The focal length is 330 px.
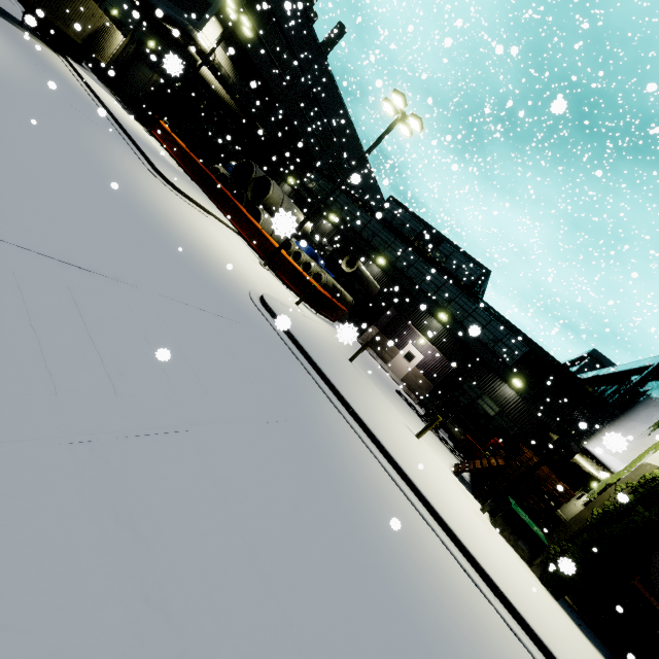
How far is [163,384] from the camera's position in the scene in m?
4.25

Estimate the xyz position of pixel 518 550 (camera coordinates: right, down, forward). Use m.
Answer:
(6.08, 7.11, 10.61)

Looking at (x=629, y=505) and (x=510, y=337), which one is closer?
(x=629, y=505)

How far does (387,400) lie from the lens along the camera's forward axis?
14000mm

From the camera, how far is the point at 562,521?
1659 cm

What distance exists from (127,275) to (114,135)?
12.9 meters

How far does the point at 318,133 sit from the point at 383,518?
37527mm

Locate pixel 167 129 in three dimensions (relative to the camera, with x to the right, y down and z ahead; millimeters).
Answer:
(-11413, -14094, 23188)

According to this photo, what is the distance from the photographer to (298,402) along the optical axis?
23.6 ft

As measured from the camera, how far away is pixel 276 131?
1240 inches

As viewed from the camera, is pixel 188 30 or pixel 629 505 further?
pixel 188 30

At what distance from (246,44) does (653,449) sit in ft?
112

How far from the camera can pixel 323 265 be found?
78.9 feet

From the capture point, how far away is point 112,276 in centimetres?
534

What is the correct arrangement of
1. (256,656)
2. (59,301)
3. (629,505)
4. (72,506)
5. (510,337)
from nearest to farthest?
1. (72,506)
2. (256,656)
3. (59,301)
4. (629,505)
5. (510,337)

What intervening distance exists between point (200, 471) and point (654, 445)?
15574 mm

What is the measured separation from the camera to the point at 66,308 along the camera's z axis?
13.0 ft

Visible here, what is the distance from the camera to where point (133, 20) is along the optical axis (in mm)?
26578

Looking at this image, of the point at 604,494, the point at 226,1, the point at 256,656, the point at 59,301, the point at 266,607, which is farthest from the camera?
the point at 226,1

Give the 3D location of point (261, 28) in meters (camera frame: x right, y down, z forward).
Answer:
(-5.20, -22.85, 25.00)

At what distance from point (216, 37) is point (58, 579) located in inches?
1242

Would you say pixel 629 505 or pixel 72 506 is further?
pixel 629 505

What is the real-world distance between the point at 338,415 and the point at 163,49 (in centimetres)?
3060
